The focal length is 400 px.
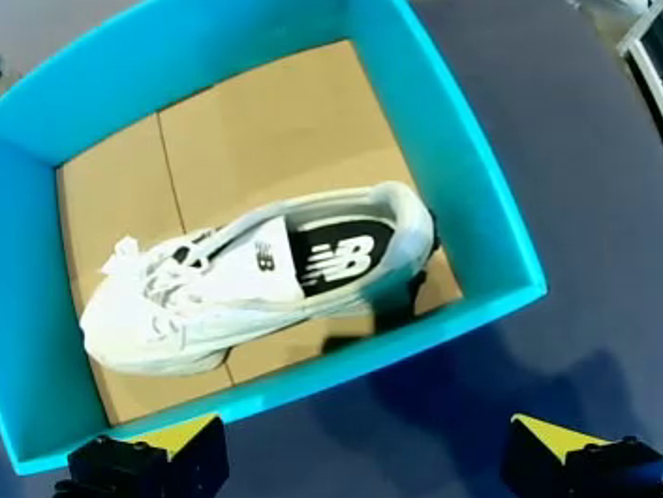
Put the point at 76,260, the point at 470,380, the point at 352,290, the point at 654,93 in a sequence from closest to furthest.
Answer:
the point at 352,290 < the point at 470,380 < the point at 76,260 < the point at 654,93

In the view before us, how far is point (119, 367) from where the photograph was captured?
0.276 meters

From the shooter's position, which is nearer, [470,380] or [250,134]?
[470,380]

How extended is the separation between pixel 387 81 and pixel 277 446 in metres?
0.325

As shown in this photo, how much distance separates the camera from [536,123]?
13.97 inches

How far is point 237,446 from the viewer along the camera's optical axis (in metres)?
0.313

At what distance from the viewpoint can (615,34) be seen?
1246 mm

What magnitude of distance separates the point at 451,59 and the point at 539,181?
15.9cm

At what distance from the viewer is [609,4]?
0.882 meters

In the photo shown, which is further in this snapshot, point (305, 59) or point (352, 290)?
point (305, 59)

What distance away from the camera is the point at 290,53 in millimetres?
368

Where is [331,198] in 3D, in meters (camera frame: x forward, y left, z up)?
(0.249, 0.000, 0.032)

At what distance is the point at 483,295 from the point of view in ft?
0.886

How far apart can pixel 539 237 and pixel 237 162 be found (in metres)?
0.288

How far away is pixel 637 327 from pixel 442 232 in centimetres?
23.6

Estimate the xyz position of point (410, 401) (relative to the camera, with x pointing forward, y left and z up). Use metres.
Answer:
(0.312, -0.065, -0.128)

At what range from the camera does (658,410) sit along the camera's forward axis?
0.288m

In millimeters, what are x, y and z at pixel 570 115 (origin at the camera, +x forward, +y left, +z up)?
(355, -253, 150)

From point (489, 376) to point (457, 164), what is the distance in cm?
18.9

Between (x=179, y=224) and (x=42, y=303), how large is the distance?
0.507 feet

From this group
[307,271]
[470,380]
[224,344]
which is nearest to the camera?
[224,344]

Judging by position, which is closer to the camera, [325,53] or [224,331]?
[224,331]

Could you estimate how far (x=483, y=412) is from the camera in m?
0.305
